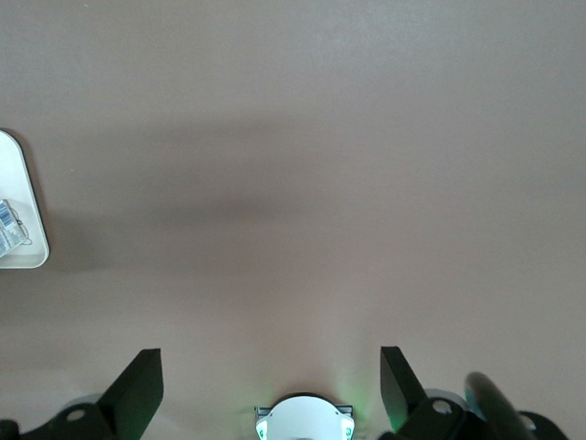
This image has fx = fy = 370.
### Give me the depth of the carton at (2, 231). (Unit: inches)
21.0 inches.

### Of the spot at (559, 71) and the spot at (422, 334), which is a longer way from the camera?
The spot at (422, 334).

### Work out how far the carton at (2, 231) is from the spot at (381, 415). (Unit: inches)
28.0 inches.

